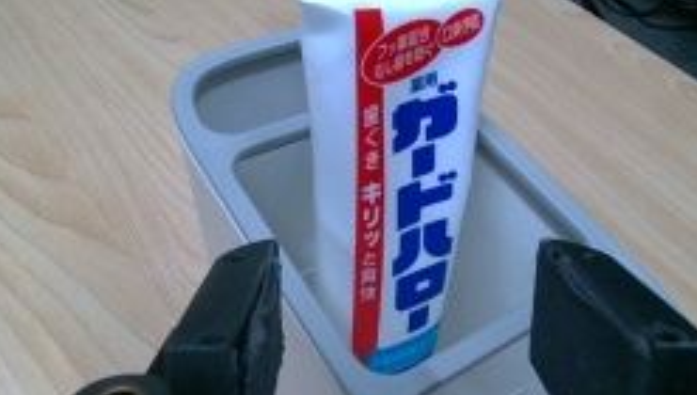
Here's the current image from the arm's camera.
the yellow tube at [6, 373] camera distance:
Can't see any yellow tube
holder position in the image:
[227, 102]
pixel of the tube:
[402, 165]
